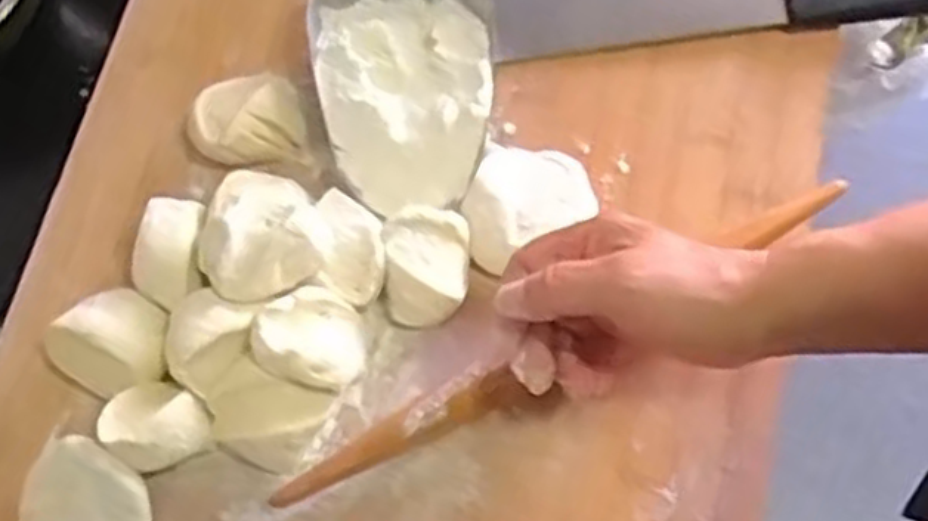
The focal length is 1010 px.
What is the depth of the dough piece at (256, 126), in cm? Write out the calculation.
Edges: (186, 121), (308, 121)
True size ≈ 6.5 cm
Size in the image = 308 - 186 = 122 px
Depth = focal length × true size / size in the image = 1010 × 6.5 / 122 = 53.8 cm
